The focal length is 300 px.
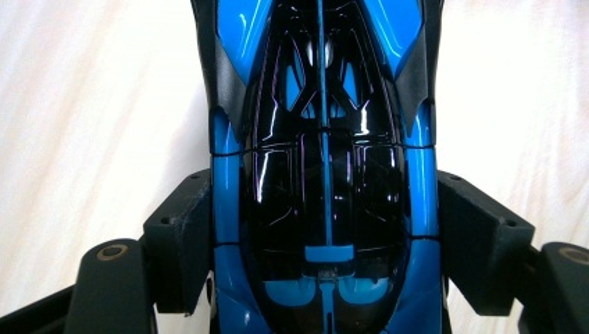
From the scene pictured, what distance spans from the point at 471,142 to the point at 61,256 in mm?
217

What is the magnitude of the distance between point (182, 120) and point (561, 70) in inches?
7.51

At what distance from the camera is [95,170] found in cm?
16.1

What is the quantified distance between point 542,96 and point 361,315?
144 millimetres

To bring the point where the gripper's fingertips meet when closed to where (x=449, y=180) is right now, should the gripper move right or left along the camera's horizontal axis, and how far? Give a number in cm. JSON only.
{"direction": "right", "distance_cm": 3.3}

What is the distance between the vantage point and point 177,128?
0.159 m

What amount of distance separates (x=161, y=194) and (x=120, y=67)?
0.074 m

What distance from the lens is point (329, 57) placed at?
0.076 metres

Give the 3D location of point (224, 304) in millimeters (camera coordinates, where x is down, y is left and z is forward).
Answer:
(35, 18, 76)

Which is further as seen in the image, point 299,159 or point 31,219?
point 31,219

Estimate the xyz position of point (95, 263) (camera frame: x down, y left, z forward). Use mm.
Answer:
(19, 39, 59)

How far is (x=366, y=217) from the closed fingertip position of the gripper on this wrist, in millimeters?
41

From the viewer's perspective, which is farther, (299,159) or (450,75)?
(450,75)

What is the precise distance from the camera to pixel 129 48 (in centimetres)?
16.6

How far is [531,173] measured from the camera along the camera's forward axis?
5.59 inches

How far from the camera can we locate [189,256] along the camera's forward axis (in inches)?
2.65

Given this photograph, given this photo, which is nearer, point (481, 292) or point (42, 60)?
point (481, 292)

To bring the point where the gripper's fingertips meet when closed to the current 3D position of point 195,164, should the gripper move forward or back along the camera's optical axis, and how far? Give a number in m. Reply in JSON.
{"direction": "forward", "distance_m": 0.043}

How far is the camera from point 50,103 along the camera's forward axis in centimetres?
16.6

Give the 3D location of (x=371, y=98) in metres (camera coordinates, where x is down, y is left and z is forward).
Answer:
(-0.017, -0.019, 0.076)

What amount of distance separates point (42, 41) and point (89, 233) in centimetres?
11.3

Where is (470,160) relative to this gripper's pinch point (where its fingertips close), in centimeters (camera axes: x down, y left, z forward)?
(-1.1, -7.5, 3.1)

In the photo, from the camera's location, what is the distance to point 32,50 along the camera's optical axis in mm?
170

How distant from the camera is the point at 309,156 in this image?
74mm

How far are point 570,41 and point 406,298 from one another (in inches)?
6.26
